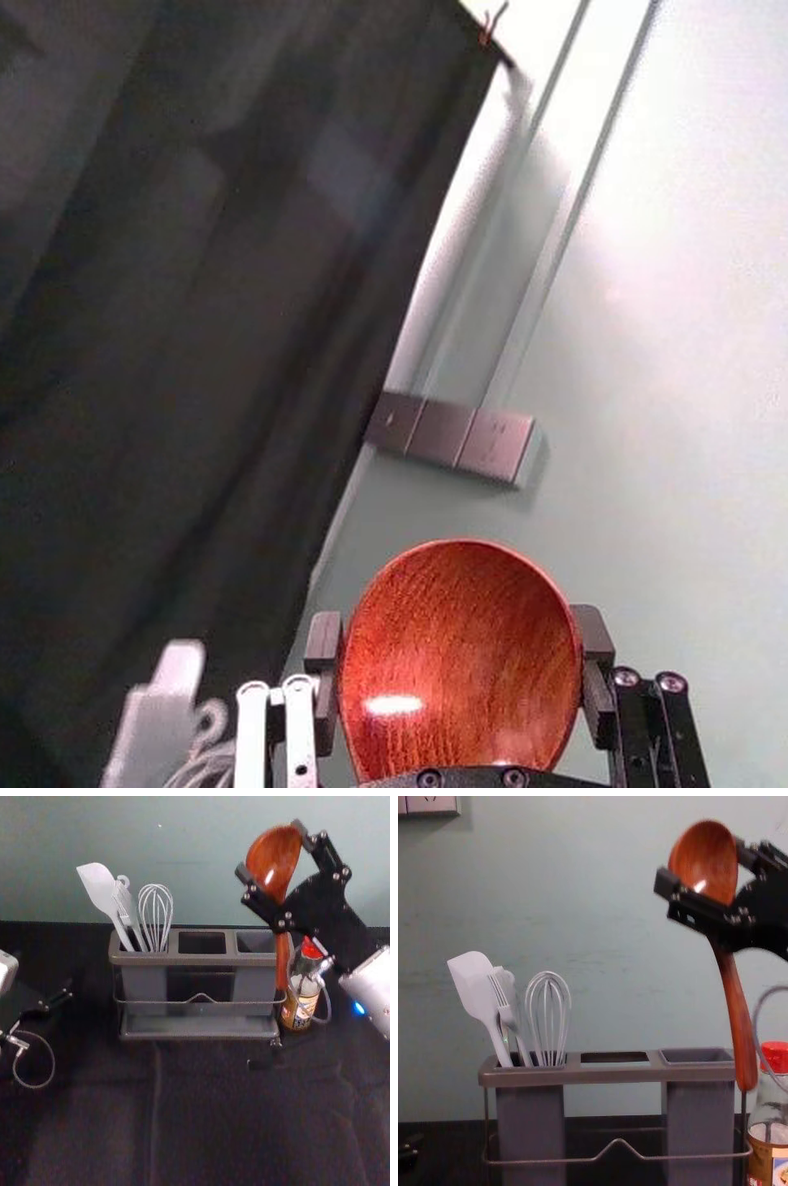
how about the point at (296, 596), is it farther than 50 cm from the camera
yes
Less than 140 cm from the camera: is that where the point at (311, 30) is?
yes
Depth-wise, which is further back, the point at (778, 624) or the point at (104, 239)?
The point at (104, 239) is deeper.
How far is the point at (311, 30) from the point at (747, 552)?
My estimate is 86.6 cm.
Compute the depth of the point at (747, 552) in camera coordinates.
Somewhere near 65.8 cm.
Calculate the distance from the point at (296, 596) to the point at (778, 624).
Estimated: 60.4 cm.
